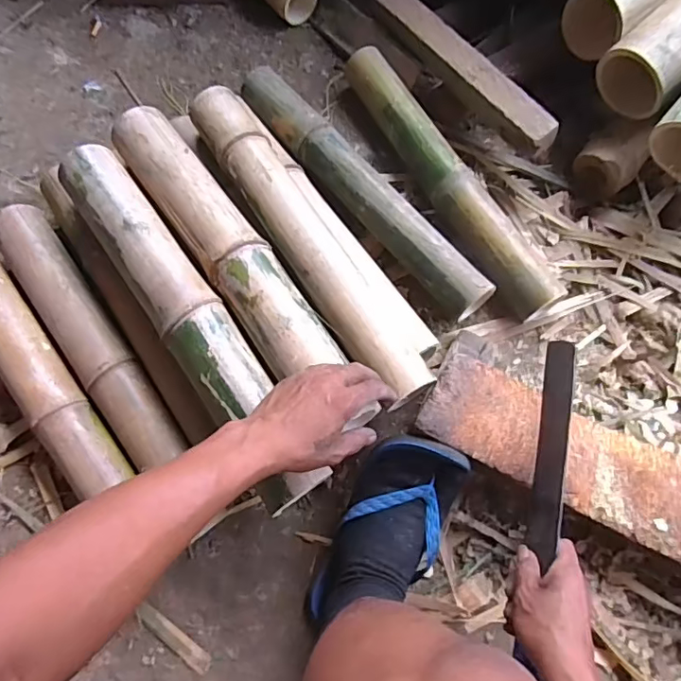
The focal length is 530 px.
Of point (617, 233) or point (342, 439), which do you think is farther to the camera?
point (617, 233)

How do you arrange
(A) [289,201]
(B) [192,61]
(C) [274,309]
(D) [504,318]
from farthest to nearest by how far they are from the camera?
(B) [192,61], (D) [504,318], (A) [289,201], (C) [274,309]

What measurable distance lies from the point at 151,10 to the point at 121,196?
53.8cm

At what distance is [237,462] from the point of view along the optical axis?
0.40 m

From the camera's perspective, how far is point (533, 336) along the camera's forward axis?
0.73m

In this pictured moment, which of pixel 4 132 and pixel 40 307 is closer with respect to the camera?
pixel 40 307

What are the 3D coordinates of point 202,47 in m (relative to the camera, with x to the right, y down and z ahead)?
(-0.237, -0.505, 0.907)

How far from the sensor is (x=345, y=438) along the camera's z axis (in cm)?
48.4

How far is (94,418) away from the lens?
61.7cm

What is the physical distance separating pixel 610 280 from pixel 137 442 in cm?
66.1

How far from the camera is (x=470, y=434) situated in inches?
21.79

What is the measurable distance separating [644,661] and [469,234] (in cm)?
55.3

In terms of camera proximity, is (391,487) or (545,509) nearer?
(545,509)

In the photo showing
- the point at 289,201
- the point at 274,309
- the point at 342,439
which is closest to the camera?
the point at 342,439

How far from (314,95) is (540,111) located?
362mm

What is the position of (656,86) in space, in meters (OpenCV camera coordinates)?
(0.412, -0.331, 0.686)

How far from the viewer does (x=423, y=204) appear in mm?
792

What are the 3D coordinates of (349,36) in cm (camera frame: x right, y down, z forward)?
(1.6, -52.6, 91.0)

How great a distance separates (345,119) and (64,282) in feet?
1.63

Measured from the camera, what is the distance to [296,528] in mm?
642

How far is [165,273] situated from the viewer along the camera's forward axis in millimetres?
582

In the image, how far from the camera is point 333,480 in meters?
0.66

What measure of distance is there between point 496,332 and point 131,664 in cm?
60.0
